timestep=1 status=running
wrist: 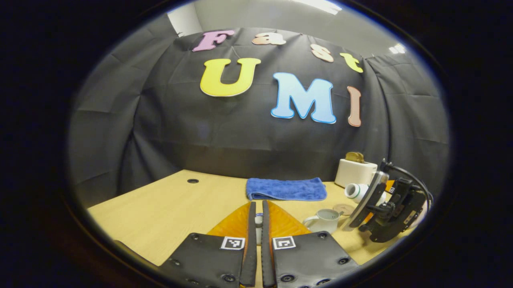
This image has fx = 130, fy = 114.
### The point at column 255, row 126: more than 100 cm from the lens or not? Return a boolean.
false

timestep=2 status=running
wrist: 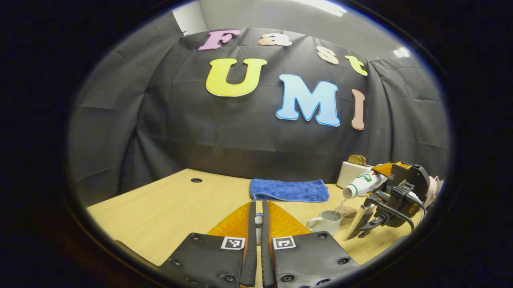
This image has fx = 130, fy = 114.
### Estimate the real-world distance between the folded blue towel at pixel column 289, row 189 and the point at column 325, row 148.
Best guess: 35.1 cm.

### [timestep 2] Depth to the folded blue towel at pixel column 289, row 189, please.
It's roughly 52.6 cm from the lens.

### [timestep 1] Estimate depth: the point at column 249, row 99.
Approximately 64.6 cm.

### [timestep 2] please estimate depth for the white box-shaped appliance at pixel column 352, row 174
Roughly 54.5 cm.

